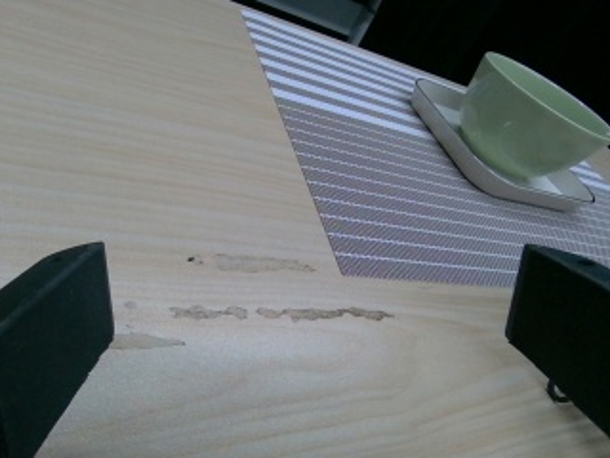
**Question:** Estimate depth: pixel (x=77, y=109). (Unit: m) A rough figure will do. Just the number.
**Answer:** 0.19

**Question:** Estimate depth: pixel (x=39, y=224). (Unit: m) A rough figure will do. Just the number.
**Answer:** 0.14

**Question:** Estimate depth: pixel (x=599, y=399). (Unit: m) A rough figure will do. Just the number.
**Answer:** 0.07

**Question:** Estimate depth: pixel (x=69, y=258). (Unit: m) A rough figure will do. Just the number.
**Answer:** 0.07

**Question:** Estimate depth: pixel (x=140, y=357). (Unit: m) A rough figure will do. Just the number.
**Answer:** 0.13

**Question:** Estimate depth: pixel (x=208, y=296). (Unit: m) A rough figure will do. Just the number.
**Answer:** 0.15

